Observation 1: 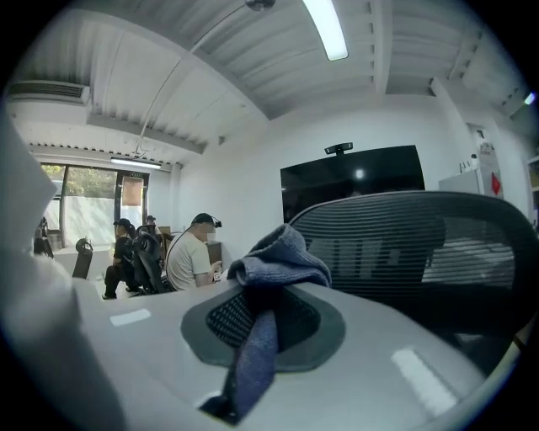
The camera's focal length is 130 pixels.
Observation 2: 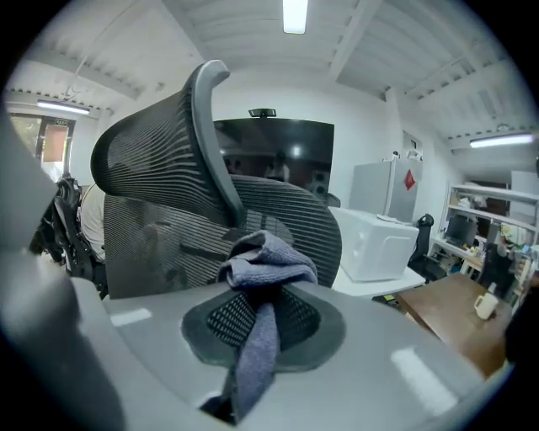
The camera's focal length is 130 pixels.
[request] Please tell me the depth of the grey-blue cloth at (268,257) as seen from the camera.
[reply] Roughly 8.7 centimeters.
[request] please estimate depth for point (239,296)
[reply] Roughly 7.2 centimeters.
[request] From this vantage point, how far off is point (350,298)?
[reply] Roughly 5.9 centimeters.
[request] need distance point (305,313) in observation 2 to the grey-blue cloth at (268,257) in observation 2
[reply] Roughly 4.3 centimeters.
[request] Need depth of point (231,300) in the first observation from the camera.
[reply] Roughly 6.6 centimeters.
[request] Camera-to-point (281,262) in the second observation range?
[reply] Roughly 9.0 centimeters.
